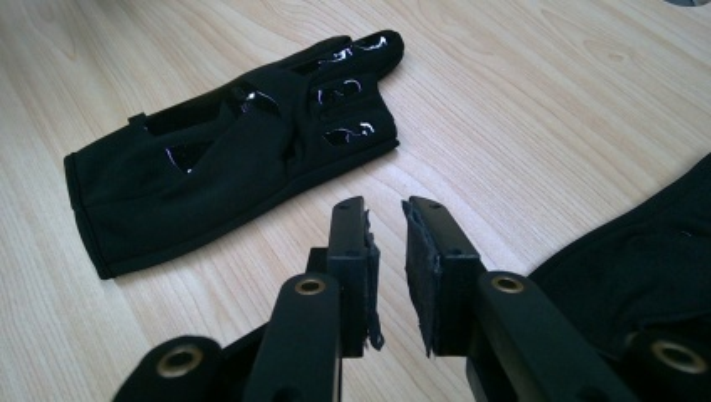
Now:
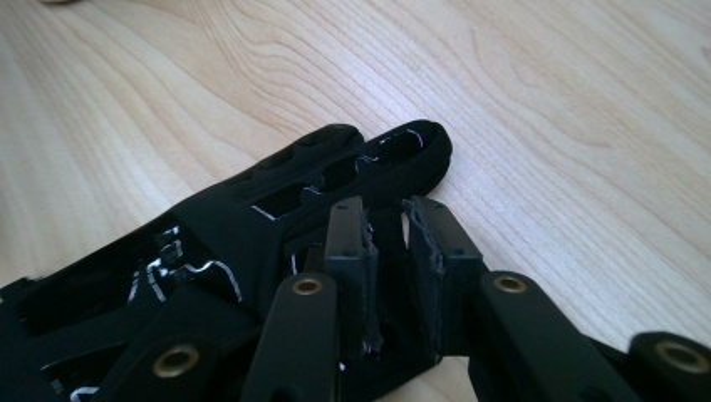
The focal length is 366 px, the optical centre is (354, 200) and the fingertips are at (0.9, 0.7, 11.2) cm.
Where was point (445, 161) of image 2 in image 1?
[400, 51]
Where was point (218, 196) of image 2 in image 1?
[269, 68]
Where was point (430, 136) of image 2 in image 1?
[391, 39]
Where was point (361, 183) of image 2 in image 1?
[352, 59]
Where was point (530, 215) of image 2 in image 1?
[450, 87]
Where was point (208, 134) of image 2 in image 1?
[255, 45]
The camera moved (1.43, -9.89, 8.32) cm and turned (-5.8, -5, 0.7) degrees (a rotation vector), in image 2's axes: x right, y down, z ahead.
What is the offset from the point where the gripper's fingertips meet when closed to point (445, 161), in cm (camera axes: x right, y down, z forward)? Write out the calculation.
Same point in image 1: (400, 51)
Lens distortion: small
With the camera's turn undone = (400, 51) rotated by (5.8, 5, -0.7) degrees = (434, 2)
Shift in y = 2 − 161 = -159 px
Pixels from centre = 2 − 200 = -198 px
Depth = (focal length × move down − pixels from centre × move ahead) ÷ shift = (366 × (-9.89) − (-198) × 8.32) ÷ (-159) = (-3619.74 − (-1647.36)) ÷ (-159) = -1972.38 ÷ (-159) = 12.4 cm
Right of the camera = (x − centre x) × depth ÷ focal length = (445 − 354) × 12.4 ÷ 366 = 3.1 cm
Down from the camera = (y − centre y) × depth ÷ focal length = (161 − 200) × 12.4 ÷ 366 = -1.3 cm
From the fingertips = (right, down, depth) − fingertips = (3.1, -1.3, 12.4) − (0.9, 0.7, 11.2) = (2.2, -2.0, 1.2) cm
Would closing now pinch that exact spot? no
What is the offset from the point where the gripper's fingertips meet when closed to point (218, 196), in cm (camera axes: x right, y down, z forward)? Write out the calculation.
Same point in image 1: (269, 68)
Lens distortion: small
With the camera's turn undone = (269, 68) rotated by (5.8, 5, -0.7) degrees = (297, 28)
Shift in y = 28 − 196 = -168 px
Pixels from centre = 28 − 200 = -172 px
Depth = (focal length × move down − pixels from centre × move ahead) ÷ shift = (366 × (-9.89) − (-172) × 8.32) ÷ (-168) = (-3619.74 − (-1431.04)) ÷ (-168) = -2188.7 ÷ (-168) = 13.0 cm
Right of the camera = (x − centre x) × depth ÷ focal length = (218 − 354) × 13.0 ÷ 366 = -4.8 cm
Down from the camera = (y − centre y) × depth ÷ focal length = (196 − 200) × 13.0 ÷ 366 = -0.1 cm
From the fingertips = (right, down, depth) − fingertips = (-4.8, -0.1, 13.0) − (0.9, 0.7, 11.2) = (-5.7, -0.8, 1.8) cm
Would closing now pinch that exact spot? no
